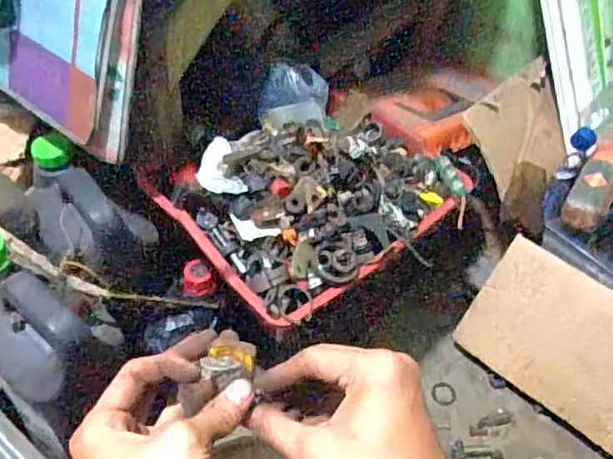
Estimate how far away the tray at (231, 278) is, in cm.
67.3
